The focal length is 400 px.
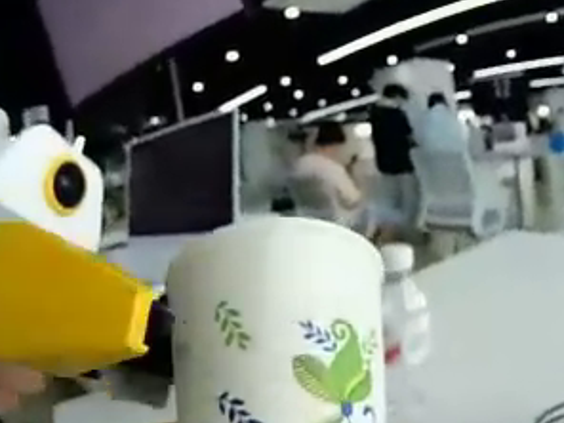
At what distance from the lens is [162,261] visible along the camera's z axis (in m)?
0.645

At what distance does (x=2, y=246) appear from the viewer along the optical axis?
6.4 centimetres

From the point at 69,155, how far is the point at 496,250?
0.955 meters

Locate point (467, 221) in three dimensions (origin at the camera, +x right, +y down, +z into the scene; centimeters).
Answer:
(113.4, 4.3, 229.8)

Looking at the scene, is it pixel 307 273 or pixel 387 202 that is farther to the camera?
pixel 387 202

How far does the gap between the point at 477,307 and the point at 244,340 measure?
0.617 metres

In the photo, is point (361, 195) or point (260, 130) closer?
point (361, 195)

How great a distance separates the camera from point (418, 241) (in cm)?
297.4

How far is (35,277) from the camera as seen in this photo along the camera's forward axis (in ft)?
0.200

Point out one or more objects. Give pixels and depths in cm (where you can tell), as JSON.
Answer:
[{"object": "white paper cup", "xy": [275, 383], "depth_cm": 8.0}, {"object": "clear plastic bottle", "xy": [399, 305]}]

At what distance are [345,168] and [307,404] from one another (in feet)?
9.081

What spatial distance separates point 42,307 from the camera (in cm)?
5.9

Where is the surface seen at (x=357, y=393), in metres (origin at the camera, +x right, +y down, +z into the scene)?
(0.017, 0.041, 0.084)

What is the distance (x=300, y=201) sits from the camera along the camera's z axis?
2.967 metres

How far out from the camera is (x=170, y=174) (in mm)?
788

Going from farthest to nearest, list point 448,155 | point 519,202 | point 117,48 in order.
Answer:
1. point 519,202
2. point 448,155
3. point 117,48

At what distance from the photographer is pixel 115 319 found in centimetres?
5.8

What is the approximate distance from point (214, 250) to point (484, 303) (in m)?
0.636
